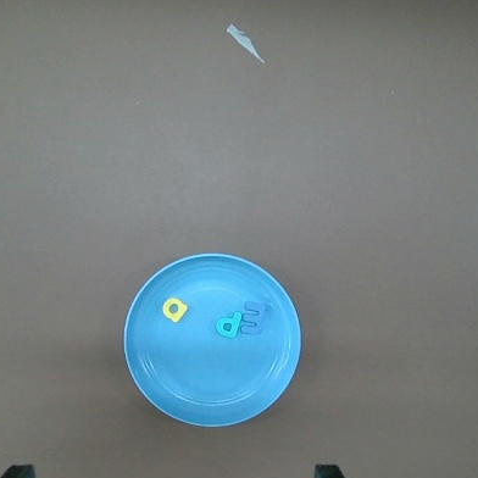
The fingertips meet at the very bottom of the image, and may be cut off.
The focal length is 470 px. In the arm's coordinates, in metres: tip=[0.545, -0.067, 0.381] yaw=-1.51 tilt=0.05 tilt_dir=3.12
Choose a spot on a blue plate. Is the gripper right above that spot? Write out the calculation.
Blue plate: at (203, 371)
Going straight down, the gripper lands at: (198, 305)
Gap right in the image ≈ 0.003 m
Gap up in the image ≈ -0.077 m
Image right, in the arm's axes = (cos(yaw), sin(yaw)) = (cos(-1.51), sin(-1.51)) = (0.061, -0.998)
Image up, in the arm's axes = (-sin(yaw), cos(yaw)) = (0.998, 0.061)
Move = gap right × image right + gap up × image up = 0.003 × (0.061, -0.998) + (-0.077) × (0.998, 0.061) = (-0.077, -0.008) m
New position = tip + move = (0.545, -0.067) + (-0.077, -0.008) = (0.468, -0.075) m
Distance to move = √((-0.077)² + (-0.008)²) = 0.077 m
Lined up (within 0.02 m)? 0.077 ≥ 0.02, so no
